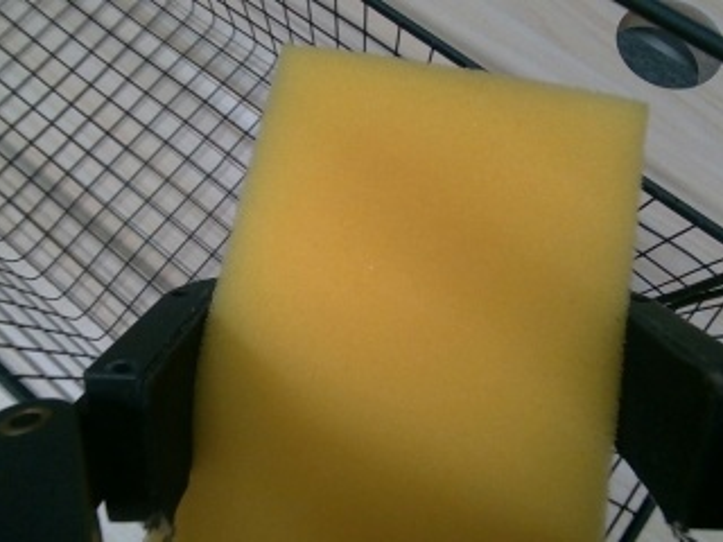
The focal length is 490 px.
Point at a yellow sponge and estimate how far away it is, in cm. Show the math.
Location: (407, 380)
Edge pixels: (218, 290), (620, 339)
Size in pixels = √((620 - 218)² + (339 - 290)²) = 405 px
True size ≈ 6.5 cm
Depth = focal length · true size / size in pixels = 490 · 6.5 / 405 = 7.9 cm
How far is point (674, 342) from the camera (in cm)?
7.2
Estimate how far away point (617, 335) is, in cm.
7.8
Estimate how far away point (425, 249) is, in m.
0.079
